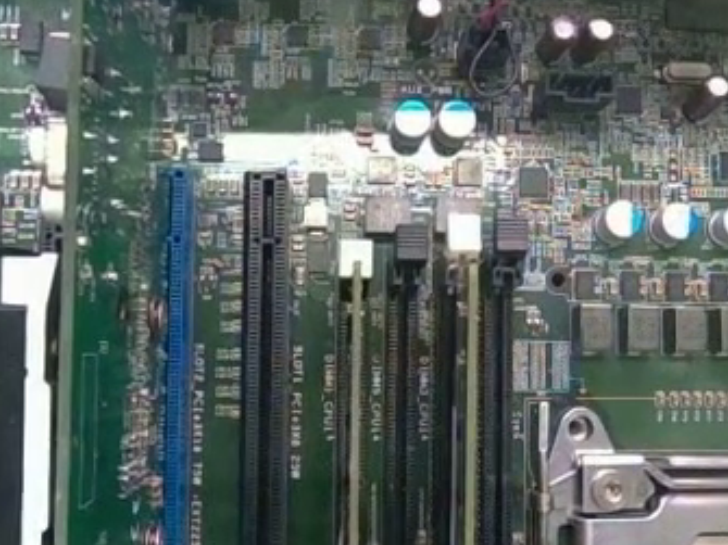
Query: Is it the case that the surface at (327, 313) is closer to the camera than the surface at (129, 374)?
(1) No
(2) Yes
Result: (1)
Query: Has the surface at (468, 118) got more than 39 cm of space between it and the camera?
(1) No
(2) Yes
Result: (1)
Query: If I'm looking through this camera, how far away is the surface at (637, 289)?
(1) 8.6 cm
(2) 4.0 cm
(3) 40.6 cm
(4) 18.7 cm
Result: (4)
